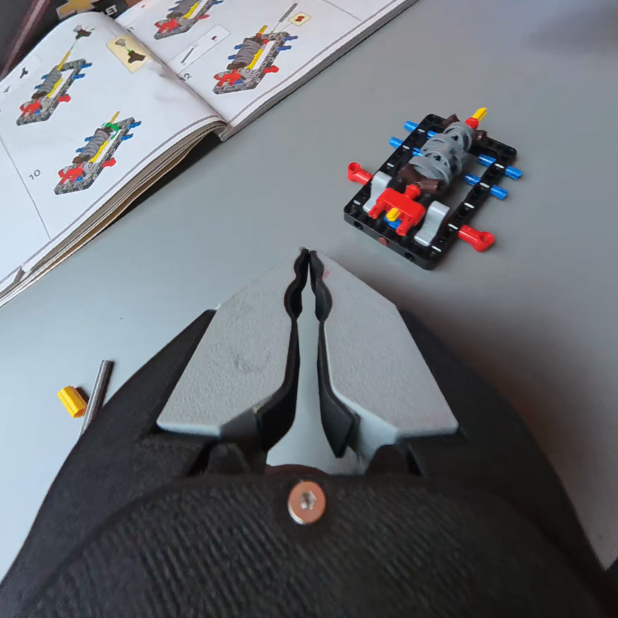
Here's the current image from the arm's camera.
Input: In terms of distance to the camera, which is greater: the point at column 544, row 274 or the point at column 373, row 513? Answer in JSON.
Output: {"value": "point at column 544, row 274"}
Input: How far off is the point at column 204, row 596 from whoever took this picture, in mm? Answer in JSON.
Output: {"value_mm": 44}
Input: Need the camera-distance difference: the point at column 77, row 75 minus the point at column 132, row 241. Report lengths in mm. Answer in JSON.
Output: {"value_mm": 34}
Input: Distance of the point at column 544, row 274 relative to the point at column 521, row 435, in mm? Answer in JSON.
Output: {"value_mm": 123}
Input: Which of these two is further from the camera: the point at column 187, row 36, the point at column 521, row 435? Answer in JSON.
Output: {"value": "point at column 187, row 36"}
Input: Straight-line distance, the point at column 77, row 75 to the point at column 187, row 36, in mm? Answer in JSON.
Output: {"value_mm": 91}
